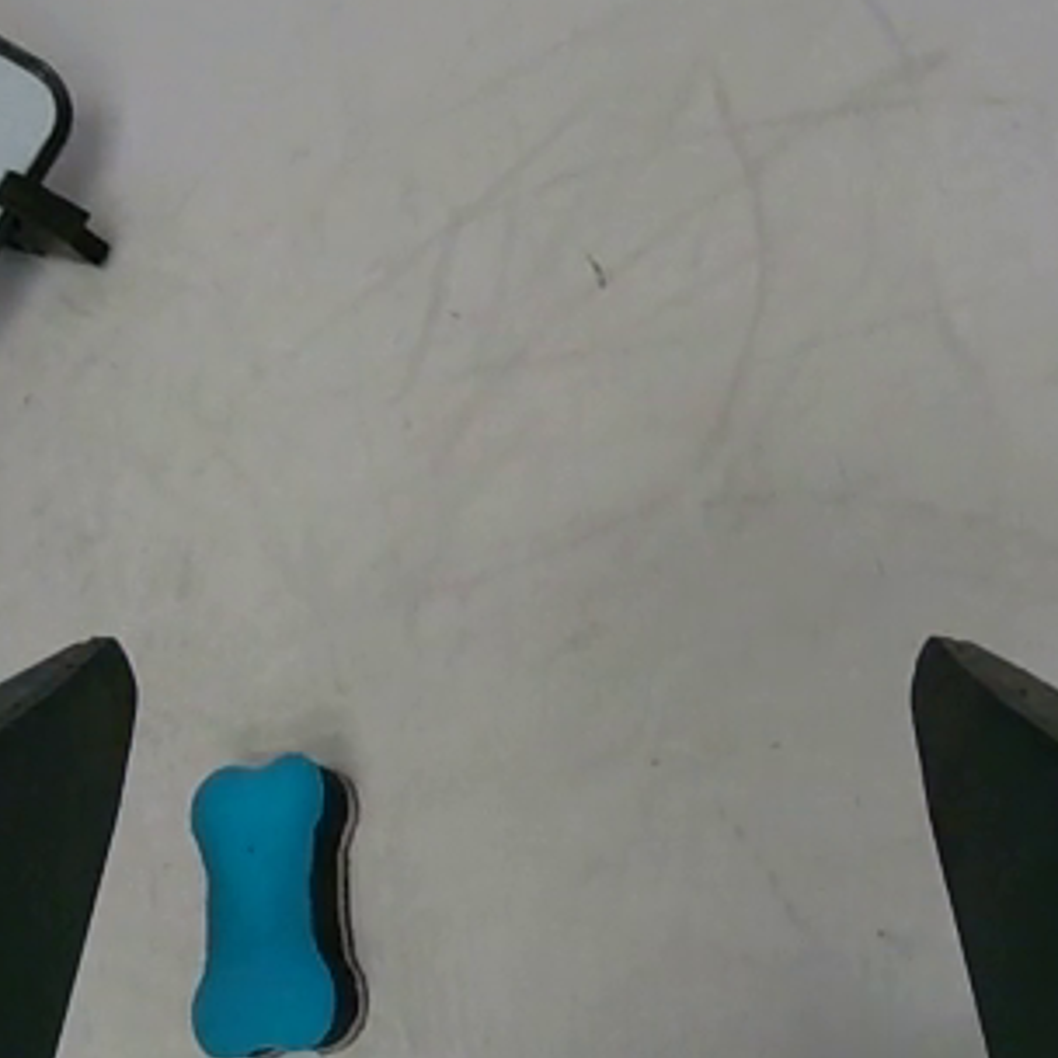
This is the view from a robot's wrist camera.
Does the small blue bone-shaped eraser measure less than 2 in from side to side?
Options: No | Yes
Yes
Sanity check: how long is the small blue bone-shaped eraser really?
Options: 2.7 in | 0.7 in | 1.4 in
2.7 in
